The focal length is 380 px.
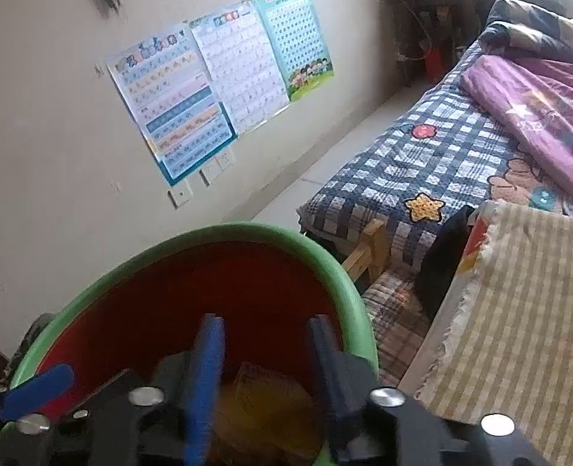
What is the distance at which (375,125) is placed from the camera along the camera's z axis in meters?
2.233

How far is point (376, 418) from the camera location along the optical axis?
0.072m

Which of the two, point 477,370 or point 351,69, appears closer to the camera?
point 477,370

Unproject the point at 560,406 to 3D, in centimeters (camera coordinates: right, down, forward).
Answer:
(15.8, 9.6, 15.2)

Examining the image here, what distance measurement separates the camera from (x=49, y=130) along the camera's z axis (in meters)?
1.078

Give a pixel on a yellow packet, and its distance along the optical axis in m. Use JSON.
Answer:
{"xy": [260, 403], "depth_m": 0.288}

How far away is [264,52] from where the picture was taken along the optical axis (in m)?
1.651

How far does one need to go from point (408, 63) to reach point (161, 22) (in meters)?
1.895

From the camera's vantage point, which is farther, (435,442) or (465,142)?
(465,142)

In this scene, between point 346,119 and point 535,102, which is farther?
point 346,119

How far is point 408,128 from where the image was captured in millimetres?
1084

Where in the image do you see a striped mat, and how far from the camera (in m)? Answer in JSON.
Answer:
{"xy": [564, 342], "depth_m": 0.179}

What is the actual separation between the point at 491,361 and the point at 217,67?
1.586m

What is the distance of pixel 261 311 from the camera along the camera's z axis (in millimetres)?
286

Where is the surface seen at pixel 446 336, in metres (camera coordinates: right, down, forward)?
(0.101, 0.064, 0.213)

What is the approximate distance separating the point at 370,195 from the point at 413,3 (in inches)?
87.81

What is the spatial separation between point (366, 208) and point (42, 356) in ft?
2.426

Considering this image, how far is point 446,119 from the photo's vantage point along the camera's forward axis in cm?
108.0

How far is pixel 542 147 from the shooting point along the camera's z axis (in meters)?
0.813
